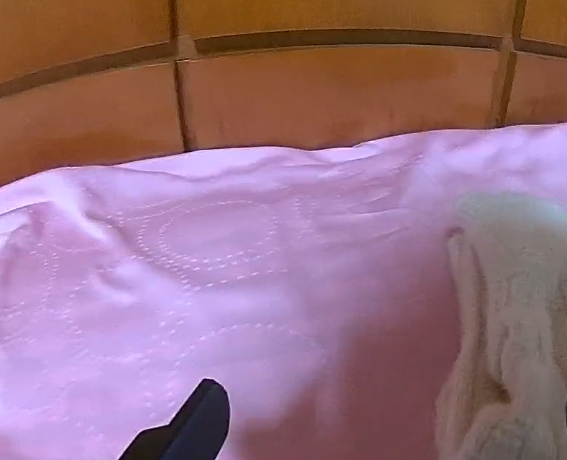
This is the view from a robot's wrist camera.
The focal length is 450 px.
Would you say the spot at (15, 291) or the spot at (491, 218) is farther from the camera? -> The spot at (15, 291).
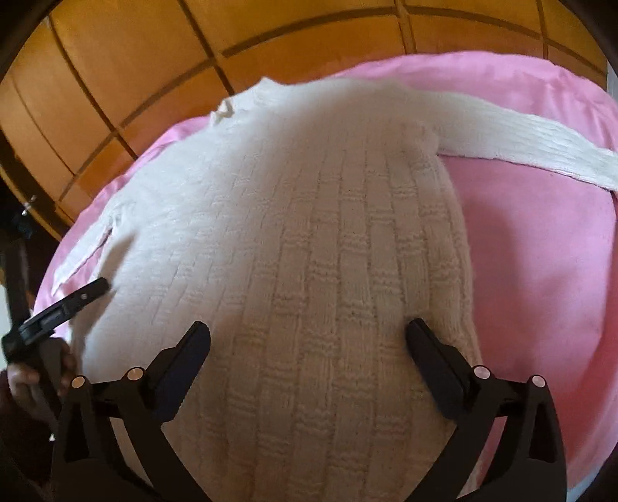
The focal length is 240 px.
Would you say the spot at (275, 75) or the spot at (256, 424) is farther from the camera? -> The spot at (275, 75).
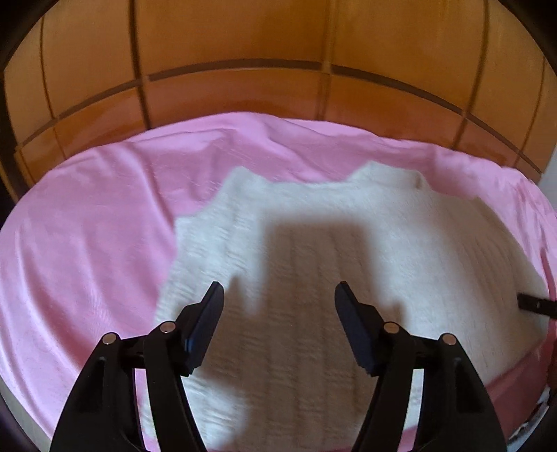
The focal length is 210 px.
Would you say the spot at (209, 314) or the spot at (402, 265) is farther from the camera? -> The spot at (402, 265).
